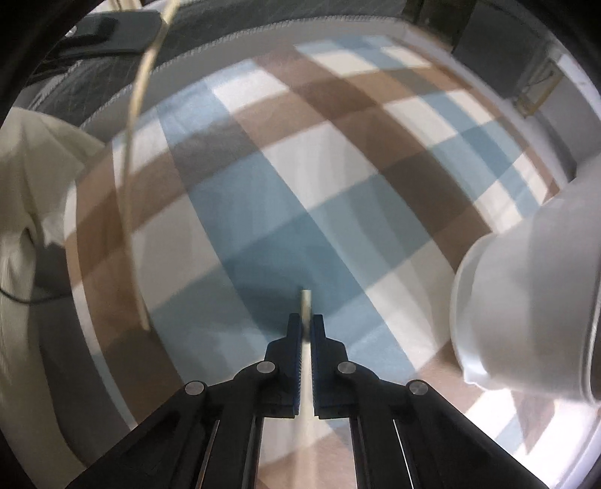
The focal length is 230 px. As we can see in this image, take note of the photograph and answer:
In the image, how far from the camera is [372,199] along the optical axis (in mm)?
142

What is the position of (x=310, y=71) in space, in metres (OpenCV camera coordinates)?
(0.004, -0.196, 0.181)

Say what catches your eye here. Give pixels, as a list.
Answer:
- long pale stick (128, 150)
- holder (526, 301)

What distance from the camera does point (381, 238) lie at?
13.5 cm

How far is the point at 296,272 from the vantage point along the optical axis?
12.9 centimetres

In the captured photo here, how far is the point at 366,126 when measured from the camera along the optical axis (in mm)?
160

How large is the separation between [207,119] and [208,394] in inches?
7.85

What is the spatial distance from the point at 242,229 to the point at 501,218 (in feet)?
0.68

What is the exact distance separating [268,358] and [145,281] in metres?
0.10

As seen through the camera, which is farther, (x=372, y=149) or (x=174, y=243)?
(x=372, y=149)

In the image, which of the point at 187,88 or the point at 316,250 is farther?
the point at 187,88

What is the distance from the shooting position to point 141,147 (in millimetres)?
152

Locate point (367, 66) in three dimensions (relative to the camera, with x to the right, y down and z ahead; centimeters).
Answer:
(7.0, -22.6, 19.0)

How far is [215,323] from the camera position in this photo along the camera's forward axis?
0.393ft

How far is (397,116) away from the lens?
166 millimetres

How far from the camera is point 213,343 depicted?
0.12 m

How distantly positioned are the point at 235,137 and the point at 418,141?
0.15m

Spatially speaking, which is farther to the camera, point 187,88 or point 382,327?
point 187,88
